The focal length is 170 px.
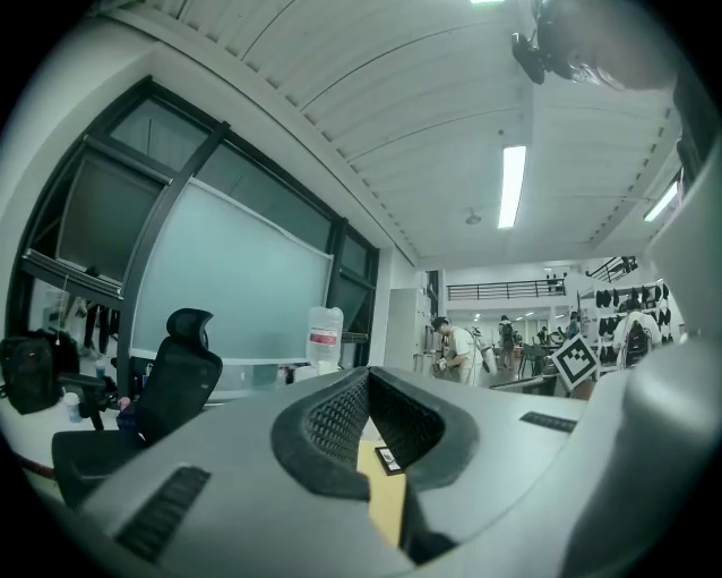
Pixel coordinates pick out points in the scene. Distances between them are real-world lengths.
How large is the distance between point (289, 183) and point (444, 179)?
67.18 inches

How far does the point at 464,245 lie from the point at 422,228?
964mm

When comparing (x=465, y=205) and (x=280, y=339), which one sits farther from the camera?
(x=465, y=205)

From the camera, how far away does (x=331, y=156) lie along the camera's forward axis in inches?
57.70

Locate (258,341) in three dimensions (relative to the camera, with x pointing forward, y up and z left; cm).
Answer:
(130.9, -44.9, 87.1)

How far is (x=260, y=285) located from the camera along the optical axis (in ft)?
4.442

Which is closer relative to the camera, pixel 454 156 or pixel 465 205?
pixel 454 156

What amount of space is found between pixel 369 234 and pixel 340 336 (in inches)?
67.89

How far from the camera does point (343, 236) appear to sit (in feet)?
6.967

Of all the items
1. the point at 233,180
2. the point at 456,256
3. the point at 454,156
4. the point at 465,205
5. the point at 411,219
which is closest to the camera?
the point at 233,180

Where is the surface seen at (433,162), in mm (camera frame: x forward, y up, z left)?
(1456, 1312, -753)

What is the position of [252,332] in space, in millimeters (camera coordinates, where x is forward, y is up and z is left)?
(1272, -363, 895)

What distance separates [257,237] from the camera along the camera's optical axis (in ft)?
4.340

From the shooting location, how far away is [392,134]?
1.244 metres

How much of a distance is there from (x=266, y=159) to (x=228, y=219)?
0.725 metres

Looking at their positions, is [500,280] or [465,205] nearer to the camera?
[465,205]

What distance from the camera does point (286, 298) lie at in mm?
1568

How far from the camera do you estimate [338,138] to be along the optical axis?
1.350m

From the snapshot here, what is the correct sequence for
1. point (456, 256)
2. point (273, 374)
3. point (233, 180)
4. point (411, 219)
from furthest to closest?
point (456, 256), point (411, 219), point (273, 374), point (233, 180)

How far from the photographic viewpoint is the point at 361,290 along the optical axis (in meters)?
2.623

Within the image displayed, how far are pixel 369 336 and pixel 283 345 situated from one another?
1.335m

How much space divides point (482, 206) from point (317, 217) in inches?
85.72

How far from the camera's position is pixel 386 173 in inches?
67.67
